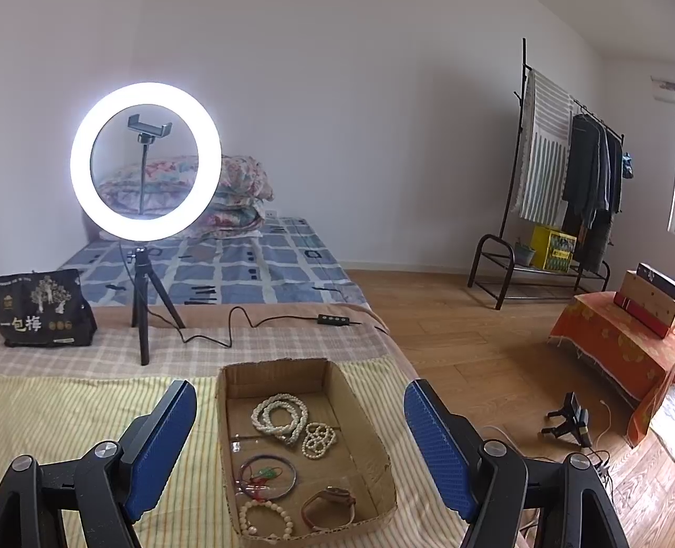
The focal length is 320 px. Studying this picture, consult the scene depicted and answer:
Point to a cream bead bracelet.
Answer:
[266,520]

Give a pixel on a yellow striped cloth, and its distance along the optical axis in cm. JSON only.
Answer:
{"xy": [44, 421], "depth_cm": 28.3}

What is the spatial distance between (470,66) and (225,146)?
158.2cm

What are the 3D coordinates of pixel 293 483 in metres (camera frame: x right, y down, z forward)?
(-0.044, 0.237, 0.310)

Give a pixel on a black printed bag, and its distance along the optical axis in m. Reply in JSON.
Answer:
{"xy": [39, 311], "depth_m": 0.413}

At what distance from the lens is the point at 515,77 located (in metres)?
1.719

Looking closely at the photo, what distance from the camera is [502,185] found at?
78.90 inches

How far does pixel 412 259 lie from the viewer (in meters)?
2.059

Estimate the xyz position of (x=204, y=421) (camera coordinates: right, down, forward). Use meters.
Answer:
(-0.179, 0.201, 0.382)

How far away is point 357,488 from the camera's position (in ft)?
1.049

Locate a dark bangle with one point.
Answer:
[268, 476]

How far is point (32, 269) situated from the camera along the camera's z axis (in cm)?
63.6

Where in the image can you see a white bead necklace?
(279, 417)

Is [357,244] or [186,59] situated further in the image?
[357,244]

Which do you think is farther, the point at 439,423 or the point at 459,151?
the point at 459,151

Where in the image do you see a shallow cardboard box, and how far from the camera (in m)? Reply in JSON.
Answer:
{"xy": [360, 415], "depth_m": 0.376}

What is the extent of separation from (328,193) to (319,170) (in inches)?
5.42

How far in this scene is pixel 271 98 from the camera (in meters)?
1.473

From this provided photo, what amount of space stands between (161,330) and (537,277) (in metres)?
2.553

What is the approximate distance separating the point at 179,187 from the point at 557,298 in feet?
8.299

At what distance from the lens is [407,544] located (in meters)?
0.252

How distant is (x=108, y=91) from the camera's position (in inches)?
39.67

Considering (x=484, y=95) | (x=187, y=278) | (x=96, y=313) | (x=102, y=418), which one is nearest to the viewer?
(x=102, y=418)
